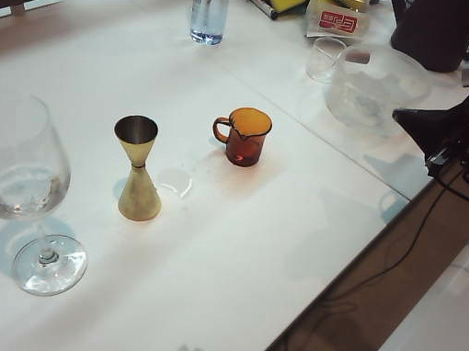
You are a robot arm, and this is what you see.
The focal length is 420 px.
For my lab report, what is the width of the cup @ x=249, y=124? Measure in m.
Approximately 0.070 m.
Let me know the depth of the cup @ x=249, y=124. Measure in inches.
The cup @ x=249, y=124 sits about 22.6 in away.
